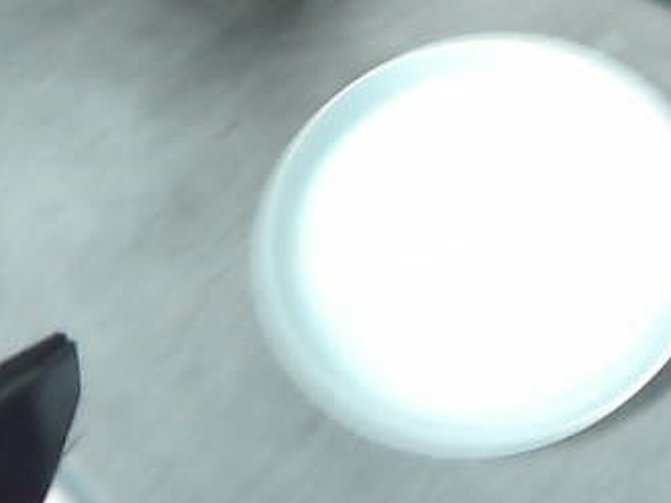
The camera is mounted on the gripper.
If the camera turned away from the white plate at (488, 222) by mistake, from which edge of the view would the white plate at (488, 222) leave, left or right?
[a] left
[b] right
b
Does the part of the white plate at (488, 222) lie within pixel columns 0 to width / 2?
[a] no
[b] yes
a
